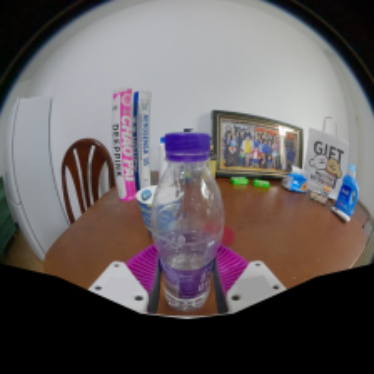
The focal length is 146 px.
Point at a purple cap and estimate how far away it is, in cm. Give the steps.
Pixel: (186, 147)
Endpoints: (187, 132), (187, 161)
Size in the image = 161 - 132 = 29 px
Real size ~ 1.7 cm
Depth = focal length * real size / size in the image = 146 * 1.7 / 29 = 8.6 cm
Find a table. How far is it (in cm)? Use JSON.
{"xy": [284, 226], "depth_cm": 35.2}
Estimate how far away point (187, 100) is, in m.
0.68
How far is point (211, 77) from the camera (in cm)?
62.3
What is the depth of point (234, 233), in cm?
34.4
